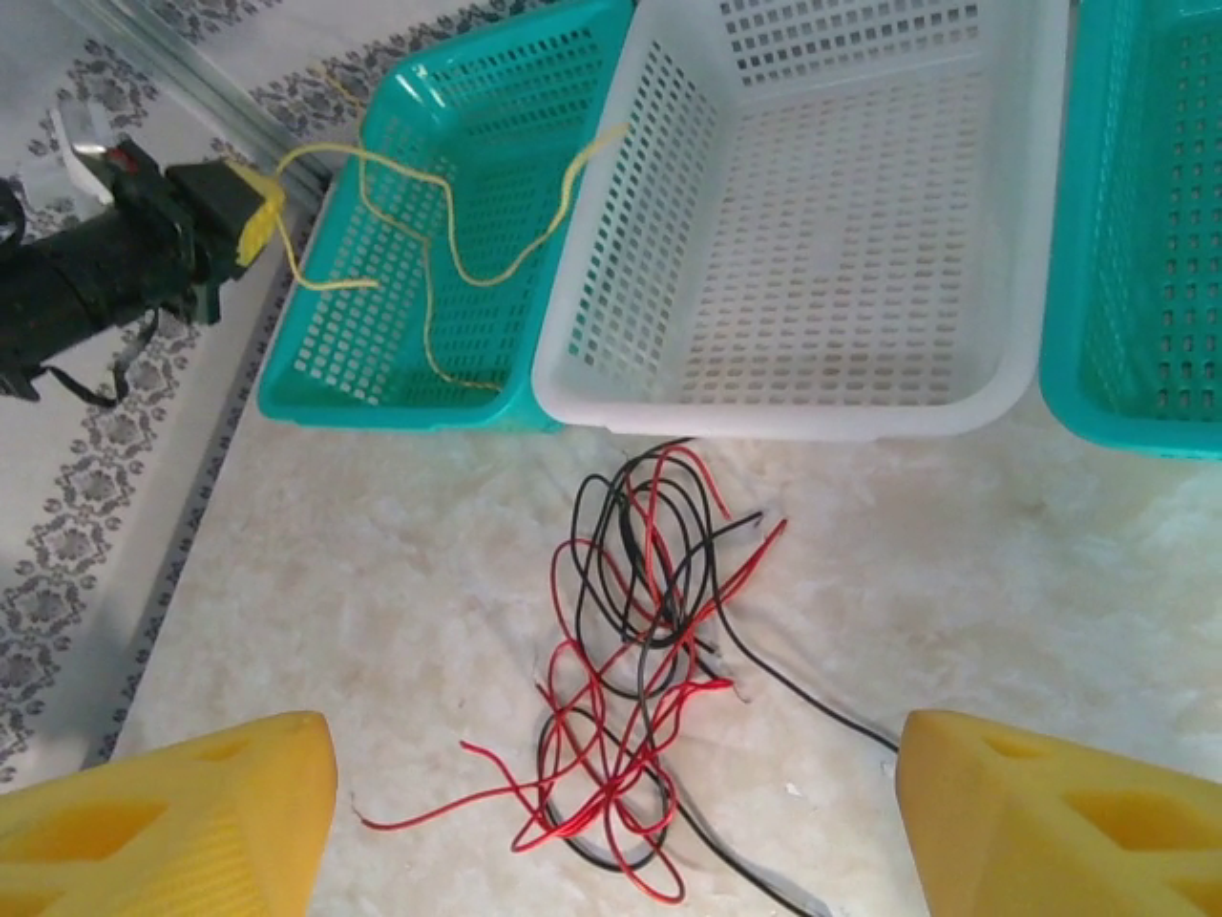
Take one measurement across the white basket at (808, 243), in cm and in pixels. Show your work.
Physical size ≈ 26.9 cm
Edges: (575, 208), (1050, 224)
Size in pixels = √((1050 − 575)² + (224 − 208)²) = 475 px
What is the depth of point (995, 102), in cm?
46.5
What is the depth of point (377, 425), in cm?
50.1
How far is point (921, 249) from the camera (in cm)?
46.2
